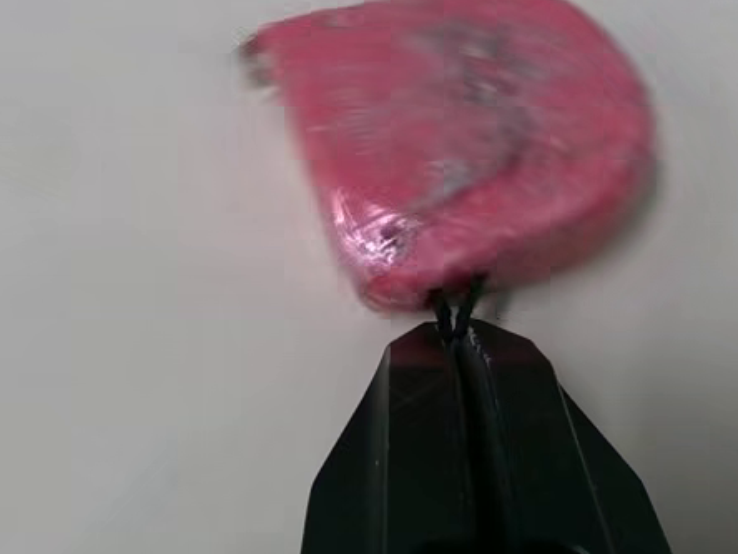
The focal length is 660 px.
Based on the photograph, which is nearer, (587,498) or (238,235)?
(587,498)

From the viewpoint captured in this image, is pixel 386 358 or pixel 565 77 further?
pixel 565 77

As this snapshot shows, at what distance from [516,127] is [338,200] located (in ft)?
0.097

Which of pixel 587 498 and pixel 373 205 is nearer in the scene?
pixel 587 498

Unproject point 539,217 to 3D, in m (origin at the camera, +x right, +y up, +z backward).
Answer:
(0.025, 0.009, -0.097)

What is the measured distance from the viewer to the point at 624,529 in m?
0.059

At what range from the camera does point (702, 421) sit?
0.304 feet

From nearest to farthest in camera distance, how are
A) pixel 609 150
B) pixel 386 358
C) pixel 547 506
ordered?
pixel 547 506
pixel 386 358
pixel 609 150

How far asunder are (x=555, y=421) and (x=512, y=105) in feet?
0.173

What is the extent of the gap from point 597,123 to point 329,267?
4.8cm

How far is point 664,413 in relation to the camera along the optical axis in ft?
0.305

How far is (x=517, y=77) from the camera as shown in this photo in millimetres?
102

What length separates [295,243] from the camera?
0.106 m

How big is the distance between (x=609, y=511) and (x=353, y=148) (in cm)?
6.0

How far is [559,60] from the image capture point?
103 millimetres

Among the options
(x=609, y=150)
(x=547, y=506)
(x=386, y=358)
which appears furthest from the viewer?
(x=609, y=150)

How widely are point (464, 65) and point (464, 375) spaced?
0.050 meters

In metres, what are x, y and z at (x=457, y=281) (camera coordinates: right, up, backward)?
(0.013, -0.001, -0.093)

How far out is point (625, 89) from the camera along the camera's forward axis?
10.4 centimetres

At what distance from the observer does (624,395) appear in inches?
3.70

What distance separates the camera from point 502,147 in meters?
0.098

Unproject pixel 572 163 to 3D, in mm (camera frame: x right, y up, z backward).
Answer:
(31, 17, -100)

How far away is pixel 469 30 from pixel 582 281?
0.044 metres
